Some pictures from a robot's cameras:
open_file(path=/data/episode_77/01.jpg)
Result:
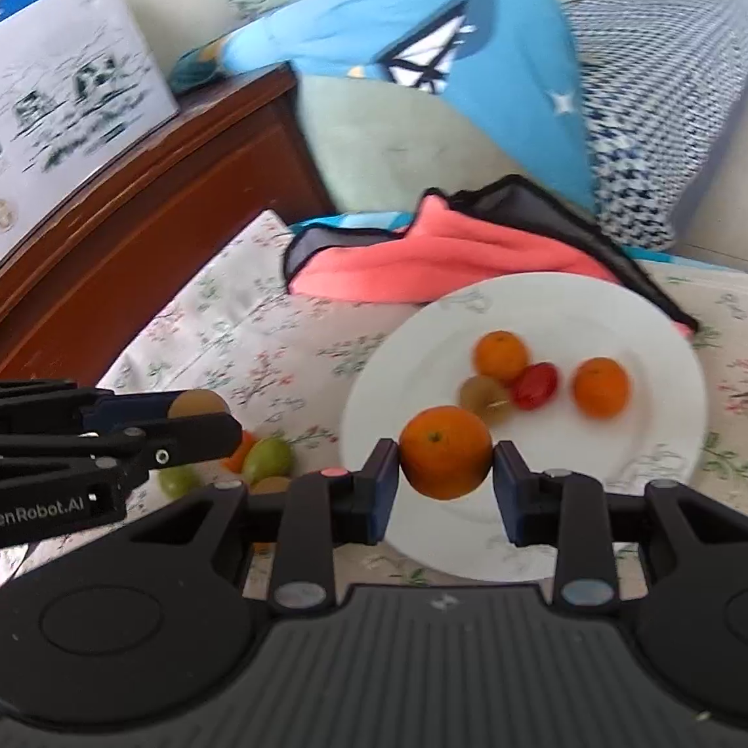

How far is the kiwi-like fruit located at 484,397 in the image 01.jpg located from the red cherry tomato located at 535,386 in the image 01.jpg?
1.1 inches.
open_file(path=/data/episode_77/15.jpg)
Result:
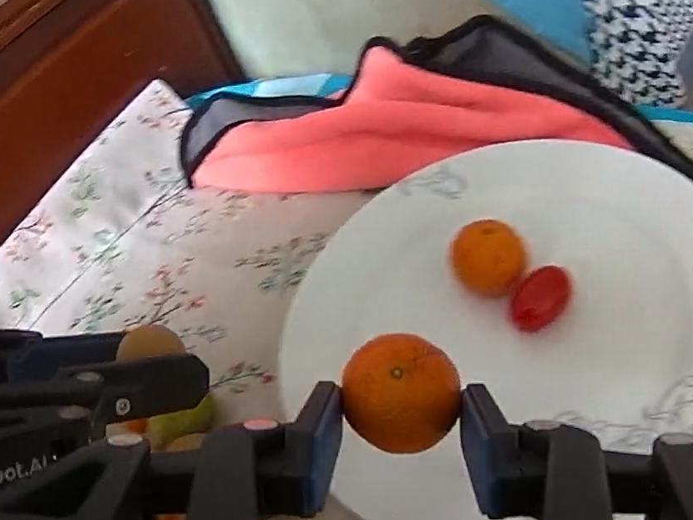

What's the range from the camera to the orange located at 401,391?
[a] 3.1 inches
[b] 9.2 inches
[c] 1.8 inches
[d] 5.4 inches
[d]
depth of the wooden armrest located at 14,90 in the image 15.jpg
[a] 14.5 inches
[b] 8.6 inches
[a]
